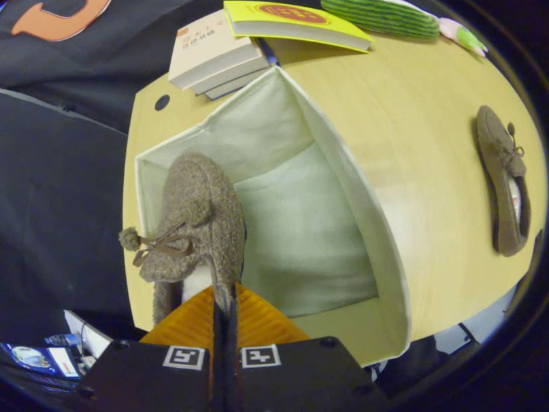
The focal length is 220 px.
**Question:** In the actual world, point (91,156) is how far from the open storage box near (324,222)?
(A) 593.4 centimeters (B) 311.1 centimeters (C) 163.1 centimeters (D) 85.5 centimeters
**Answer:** (D) 85.5 centimeters

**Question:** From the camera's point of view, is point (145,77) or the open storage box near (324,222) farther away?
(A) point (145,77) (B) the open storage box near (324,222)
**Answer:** (A) point (145,77)

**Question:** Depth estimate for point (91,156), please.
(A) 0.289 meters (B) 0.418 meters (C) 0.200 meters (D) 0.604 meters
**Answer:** (D) 0.604 meters

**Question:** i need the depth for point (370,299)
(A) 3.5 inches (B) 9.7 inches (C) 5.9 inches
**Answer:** (B) 9.7 inches

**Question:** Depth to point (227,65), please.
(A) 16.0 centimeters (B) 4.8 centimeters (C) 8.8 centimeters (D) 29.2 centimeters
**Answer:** (D) 29.2 centimeters

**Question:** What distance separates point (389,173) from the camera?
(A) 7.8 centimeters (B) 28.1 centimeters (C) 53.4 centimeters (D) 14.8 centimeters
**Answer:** (B) 28.1 centimeters

